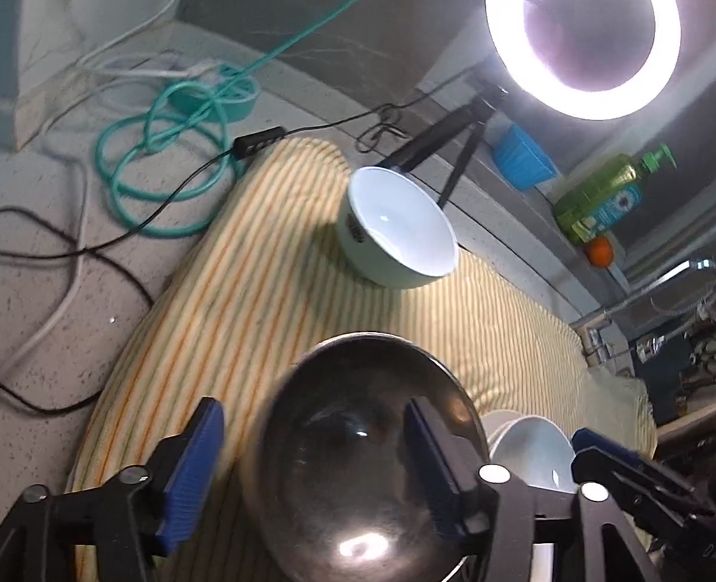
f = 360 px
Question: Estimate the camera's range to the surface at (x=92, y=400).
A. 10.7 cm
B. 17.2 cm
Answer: B

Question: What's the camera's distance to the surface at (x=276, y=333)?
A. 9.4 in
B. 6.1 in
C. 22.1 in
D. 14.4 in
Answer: A

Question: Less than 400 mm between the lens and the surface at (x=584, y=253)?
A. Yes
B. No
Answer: B

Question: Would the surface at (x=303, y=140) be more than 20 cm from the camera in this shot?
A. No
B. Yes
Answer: B

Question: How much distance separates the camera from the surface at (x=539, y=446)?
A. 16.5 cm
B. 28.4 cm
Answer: B

